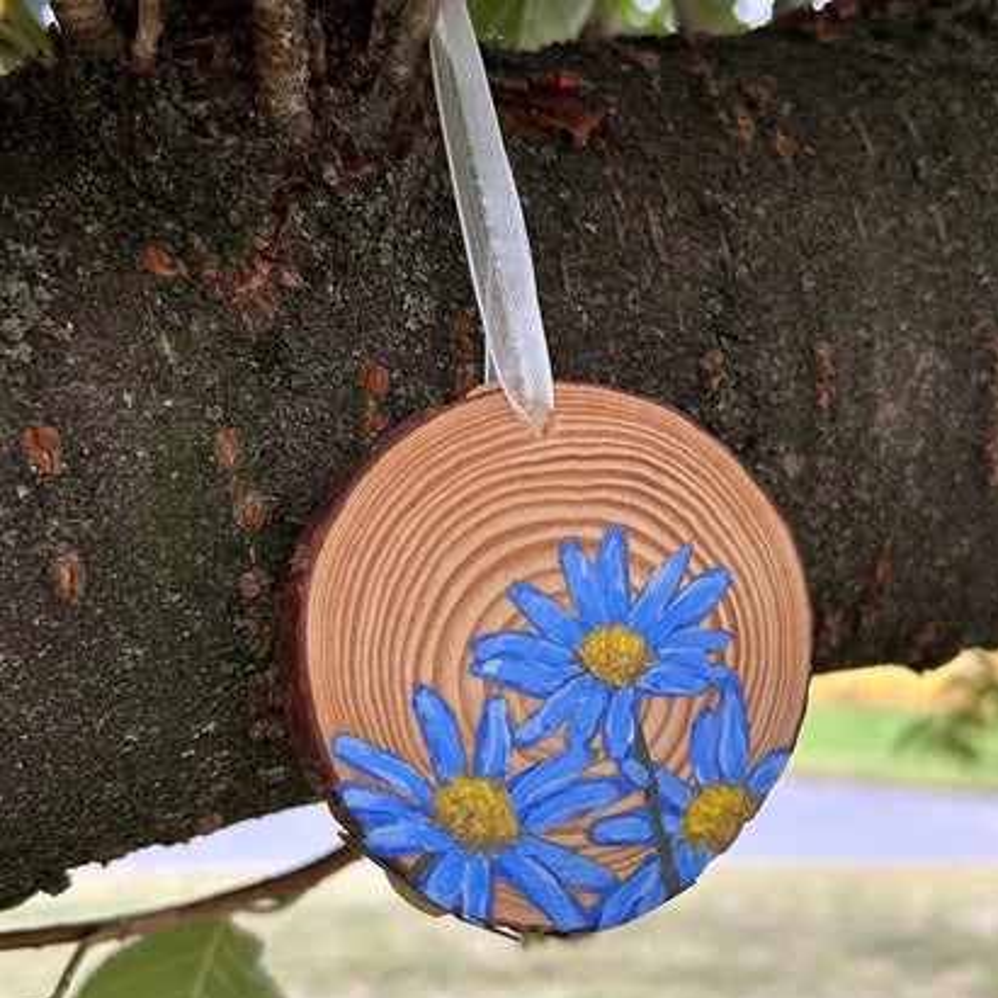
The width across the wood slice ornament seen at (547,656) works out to 0.084 meters.
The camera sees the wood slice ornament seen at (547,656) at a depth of 0.385 meters.
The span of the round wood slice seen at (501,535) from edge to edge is 0.081 meters.
